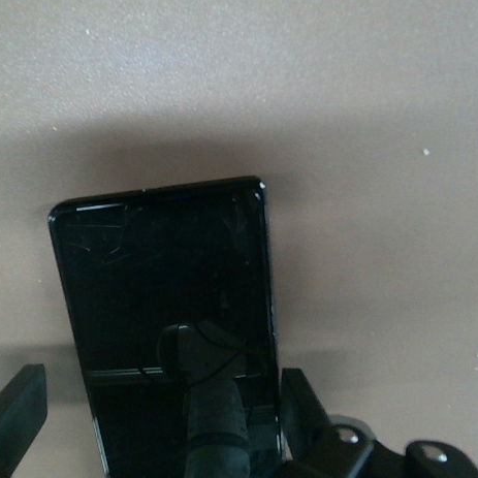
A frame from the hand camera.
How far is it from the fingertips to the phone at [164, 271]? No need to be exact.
Approx. 6 centimeters
